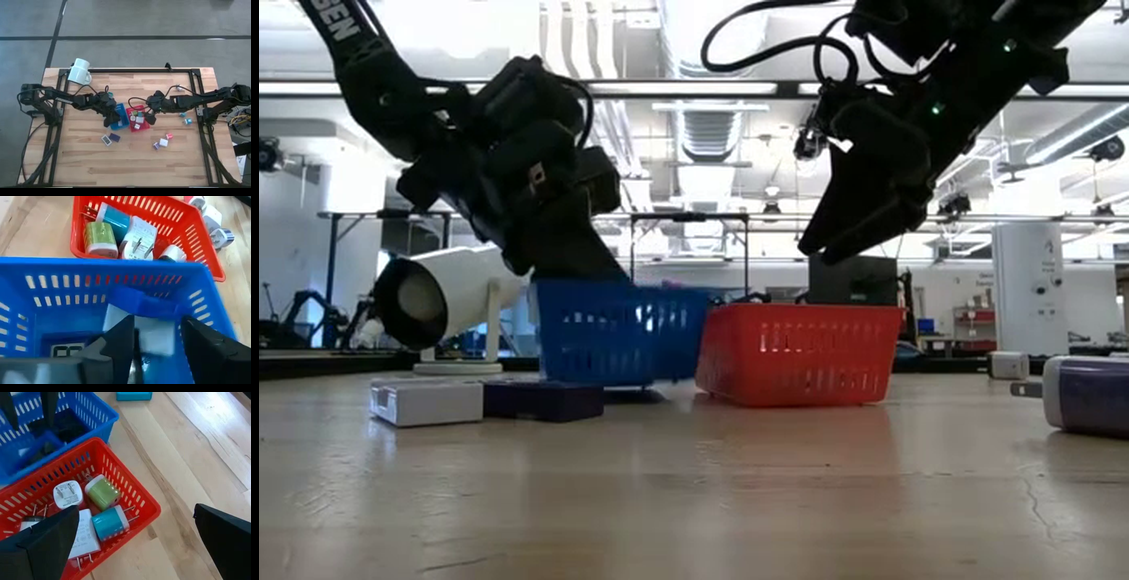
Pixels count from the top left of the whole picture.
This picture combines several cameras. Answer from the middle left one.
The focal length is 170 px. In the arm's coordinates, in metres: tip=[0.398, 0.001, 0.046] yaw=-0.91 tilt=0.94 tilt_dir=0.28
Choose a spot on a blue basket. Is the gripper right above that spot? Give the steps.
Blue basket: at (6, 279)
Where the gripper would land: (136, 333)
Gap right in the picture ≈ -0.090 m
Gap up in the picture ≈ 0.017 m
Picture right, in the arm's axes = (cos(yaw), sin(yaw)) = (cos(-0.91), sin(-0.91)) = (0.614, -0.790)
Picture up, in the arm's axes = (-sin(yaw), cos(yaw)) = (0.790, 0.614)
Move = gap right · picture right + gap up · picture up = -0.090 · (0.614, -0.790) + 0.017 · (0.790, 0.614) = (-0.042, 0.082) m
Target = tip + move = (0.398, 0.001) + (-0.042, 0.082) = (0.356, 0.083) m
Length of the move = √((-0.042)² + 0.082²) = 0.092 m
Lined up (within 0.02 m)? 0.092 ≥ 0.02, so no
